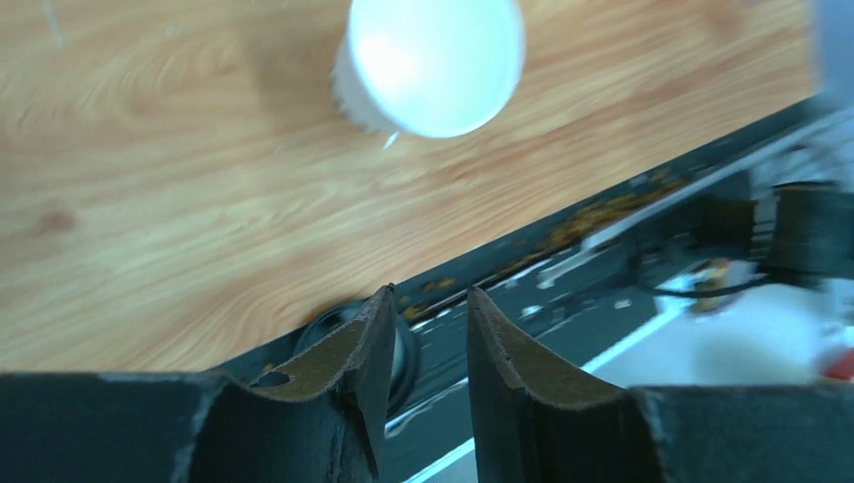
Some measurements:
Q1. How far apart are the fingertips and the white paper cup (inches)? Digits only.
A1. 5

